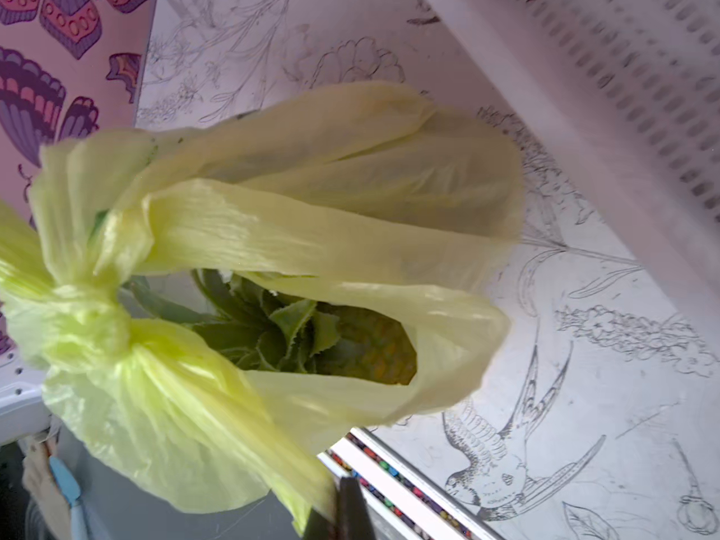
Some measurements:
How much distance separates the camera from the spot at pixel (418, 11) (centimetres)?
approx. 33.2 centimetres
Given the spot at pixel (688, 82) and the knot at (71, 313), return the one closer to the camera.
the knot at (71, 313)
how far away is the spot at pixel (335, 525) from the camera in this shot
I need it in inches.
approx. 3.0 inches
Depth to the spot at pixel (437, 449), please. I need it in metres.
approx. 0.329 metres
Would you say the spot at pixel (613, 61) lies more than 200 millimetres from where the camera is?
yes
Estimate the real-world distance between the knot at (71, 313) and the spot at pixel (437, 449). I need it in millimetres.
approx. 306 millimetres
